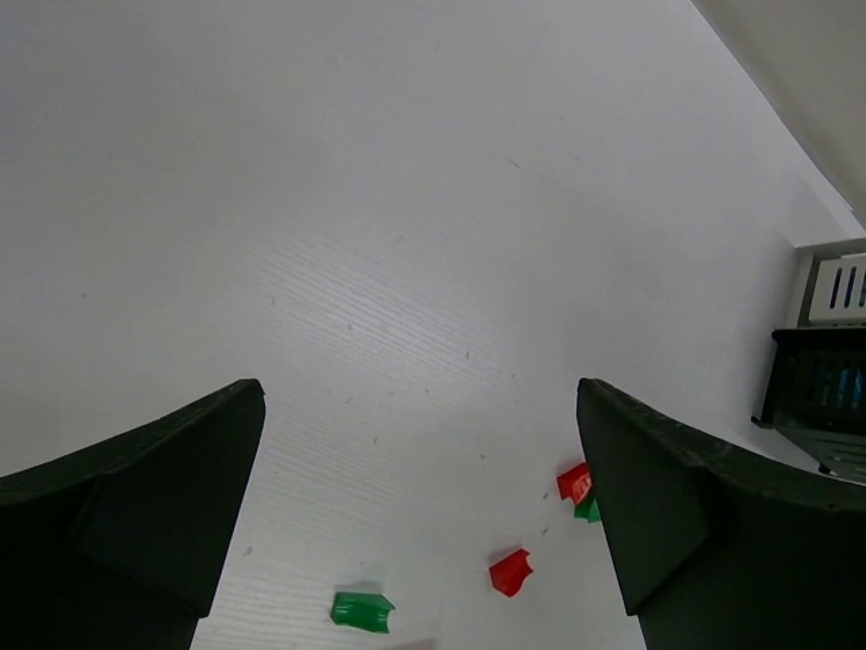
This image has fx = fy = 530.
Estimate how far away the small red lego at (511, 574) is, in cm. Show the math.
Actual size ~ 2.9 cm
Edge pixels: (494, 585), (528, 565)
Size in the image = sqrt((528 - 494)**2 + (585 - 565)**2) = 39 px
Depth = focal length * actual size / size in the image = 530 * 2.9 / 39 = 39.4 cm
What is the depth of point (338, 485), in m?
0.32
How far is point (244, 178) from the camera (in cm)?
29.5
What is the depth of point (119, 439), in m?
0.10
